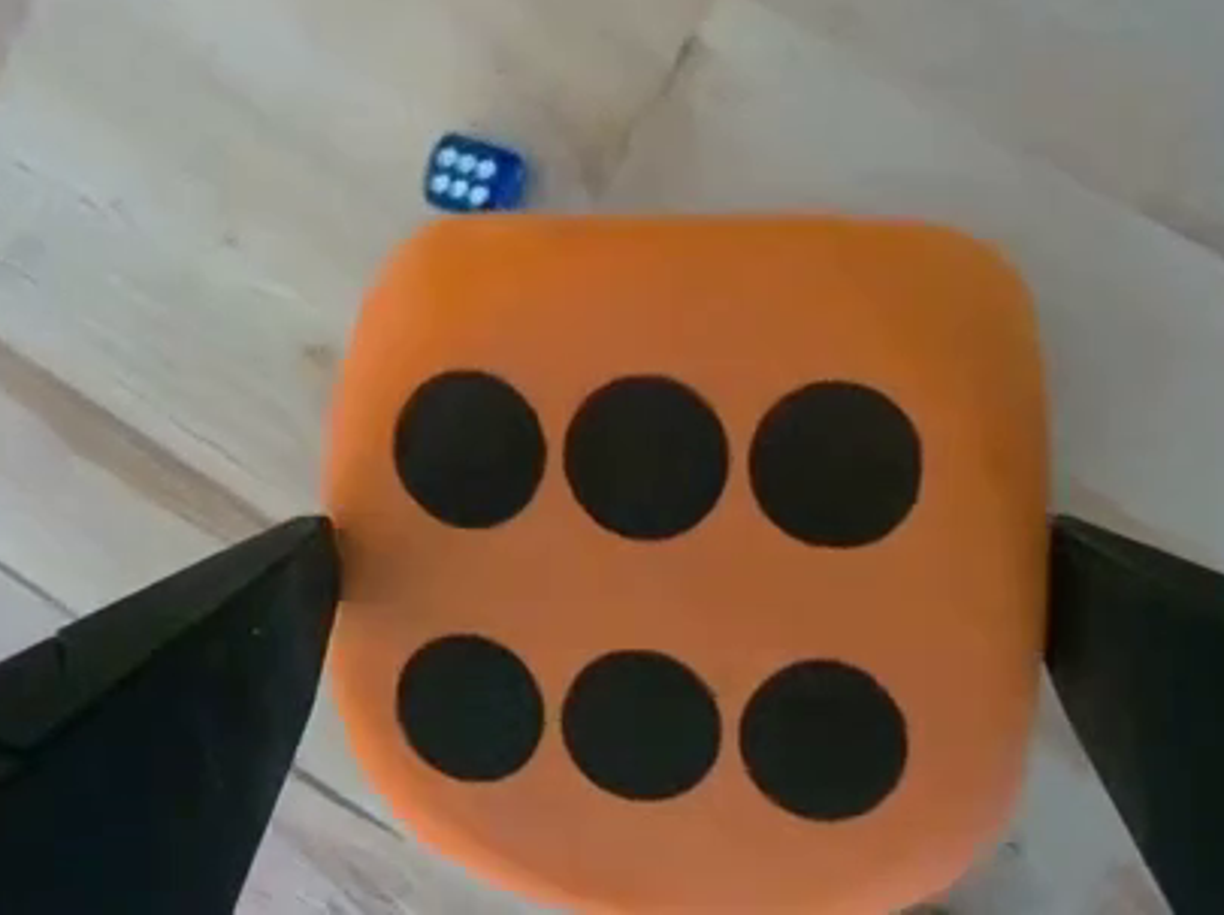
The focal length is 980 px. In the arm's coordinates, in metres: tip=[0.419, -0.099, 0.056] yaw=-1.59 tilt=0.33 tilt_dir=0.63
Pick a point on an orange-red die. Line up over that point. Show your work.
Orange-red die: at (675, 324)
Where the gripper would land: (685, 551)
Offset right in the picture ≈ 0.000 m
Offset up in the picture ≈ 0.025 m
Picture right, in the arm's axes = (cos(yaw), sin(yaw)) = (cos(-1.59), sin(-1.59)) = (-0.019, -1.000)
Picture up, in the arm's axes = (-sin(yaw), cos(yaw)) = (1.000, -0.019)
Move = offset right × picture right + offset up × picture up = 0.000 × (-0.019, -1.000) + 0.025 × (1.000, -0.019) = (0.025, 0.000) m
New position = tip + move = (0.419, -0.099) + (0.025, 0.000) = (0.444, -0.099) m
Length of the move = √(0.025² + 0.000²) = 0.025 m
Lined up before moving (within 0.02 m)? 0.025 ≥ 0.02, so no
